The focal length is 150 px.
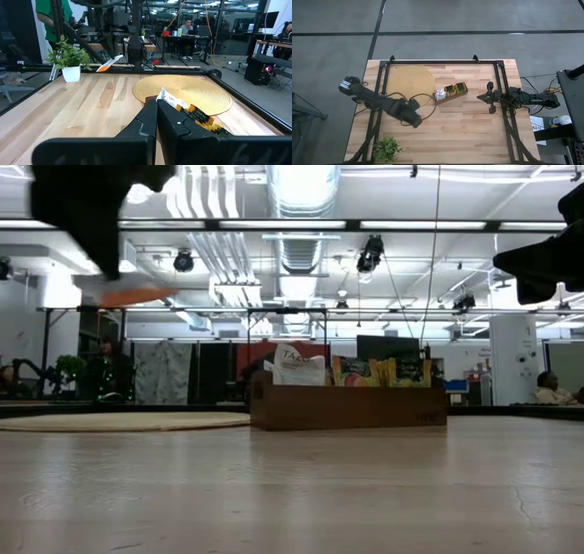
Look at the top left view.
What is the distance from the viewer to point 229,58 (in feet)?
13.76

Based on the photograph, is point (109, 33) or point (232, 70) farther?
point (232, 70)

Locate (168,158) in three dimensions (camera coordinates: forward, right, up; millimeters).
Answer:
(75, 12, -38)

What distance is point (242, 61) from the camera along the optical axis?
3.98 meters

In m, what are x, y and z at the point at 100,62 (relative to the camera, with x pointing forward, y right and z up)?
(0.715, -0.219, 0.097)

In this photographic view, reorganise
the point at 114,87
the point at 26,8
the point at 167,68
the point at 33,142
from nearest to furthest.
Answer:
the point at 33,142
the point at 114,87
the point at 167,68
the point at 26,8

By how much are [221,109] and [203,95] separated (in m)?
0.09

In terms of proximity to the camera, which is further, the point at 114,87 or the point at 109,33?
the point at 114,87

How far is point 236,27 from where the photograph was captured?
3951 millimetres

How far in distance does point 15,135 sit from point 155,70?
56.0 cm

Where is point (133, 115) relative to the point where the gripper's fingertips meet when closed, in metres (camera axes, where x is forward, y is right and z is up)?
(0.293, -0.043, -0.070)

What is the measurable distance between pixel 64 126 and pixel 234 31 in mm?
4707

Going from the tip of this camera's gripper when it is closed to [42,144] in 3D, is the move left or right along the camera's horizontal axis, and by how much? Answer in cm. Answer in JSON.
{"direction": "left", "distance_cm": 3.5}

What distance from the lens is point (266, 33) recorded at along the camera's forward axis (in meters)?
3.26

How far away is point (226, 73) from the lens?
3592 millimetres

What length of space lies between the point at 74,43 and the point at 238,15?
14.873 feet

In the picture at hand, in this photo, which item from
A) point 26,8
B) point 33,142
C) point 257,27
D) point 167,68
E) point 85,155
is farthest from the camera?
point 257,27

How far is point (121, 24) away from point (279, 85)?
149.01 inches

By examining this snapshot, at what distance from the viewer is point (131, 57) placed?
28.82 inches

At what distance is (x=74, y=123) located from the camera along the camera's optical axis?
35.8 centimetres

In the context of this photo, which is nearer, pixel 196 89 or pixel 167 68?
pixel 196 89

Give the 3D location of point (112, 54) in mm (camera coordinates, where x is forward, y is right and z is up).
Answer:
(461, -103, 88)

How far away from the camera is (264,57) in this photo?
117.35 inches

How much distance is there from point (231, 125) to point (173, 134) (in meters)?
0.39

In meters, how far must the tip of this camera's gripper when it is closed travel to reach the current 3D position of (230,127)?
0.34

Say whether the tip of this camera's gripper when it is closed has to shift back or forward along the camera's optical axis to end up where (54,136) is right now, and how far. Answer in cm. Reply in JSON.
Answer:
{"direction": "forward", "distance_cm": 20.4}

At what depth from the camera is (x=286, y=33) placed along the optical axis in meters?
2.96
